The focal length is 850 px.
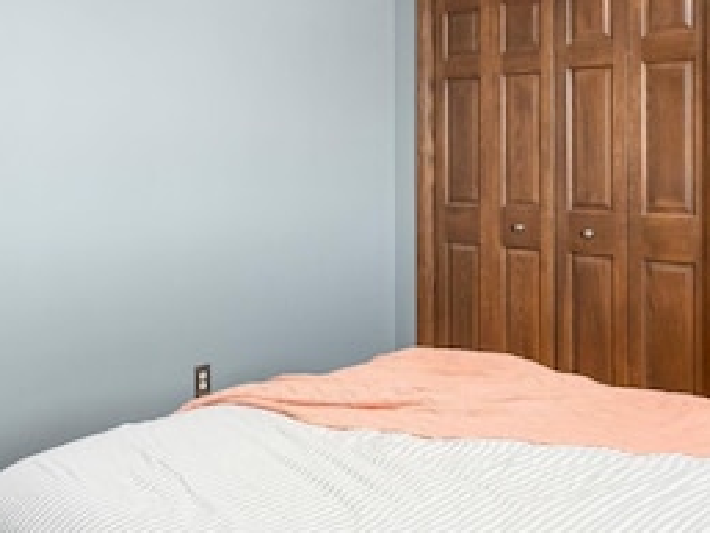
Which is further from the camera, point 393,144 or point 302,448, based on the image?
point 393,144

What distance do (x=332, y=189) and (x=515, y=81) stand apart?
2.99 ft

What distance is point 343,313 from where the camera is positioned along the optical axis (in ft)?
12.9

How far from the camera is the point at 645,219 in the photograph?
3453 millimetres

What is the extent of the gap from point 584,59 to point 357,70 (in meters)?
0.98

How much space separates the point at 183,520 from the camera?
1.37 meters

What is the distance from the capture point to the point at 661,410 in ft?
6.97

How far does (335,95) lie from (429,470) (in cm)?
243

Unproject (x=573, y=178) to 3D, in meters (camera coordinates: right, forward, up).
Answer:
(0.87, 3.62, 0.38)

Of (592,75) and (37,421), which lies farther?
(592,75)

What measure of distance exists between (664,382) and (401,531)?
7.70ft

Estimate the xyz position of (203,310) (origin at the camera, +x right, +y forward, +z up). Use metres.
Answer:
(-0.60, 3.30, -0.17)

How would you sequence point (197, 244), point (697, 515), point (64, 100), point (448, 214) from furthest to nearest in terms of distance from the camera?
point (448, 214), point (197, 244), point (64, 100), point (697, 515)

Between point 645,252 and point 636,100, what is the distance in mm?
587

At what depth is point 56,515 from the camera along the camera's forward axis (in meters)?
1.41

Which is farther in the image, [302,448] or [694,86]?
[694,86]

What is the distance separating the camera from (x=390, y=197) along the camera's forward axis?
4102 mm

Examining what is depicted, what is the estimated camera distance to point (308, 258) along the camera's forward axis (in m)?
3.73

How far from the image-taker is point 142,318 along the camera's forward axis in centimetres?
308

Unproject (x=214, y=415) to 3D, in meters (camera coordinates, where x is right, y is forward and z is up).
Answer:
(-0.33, 1.94, -0.33)

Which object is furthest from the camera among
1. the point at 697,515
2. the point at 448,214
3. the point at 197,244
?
the point at 448,214

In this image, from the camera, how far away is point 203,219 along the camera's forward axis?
10.7 feet

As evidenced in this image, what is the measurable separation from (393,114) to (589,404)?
221cm
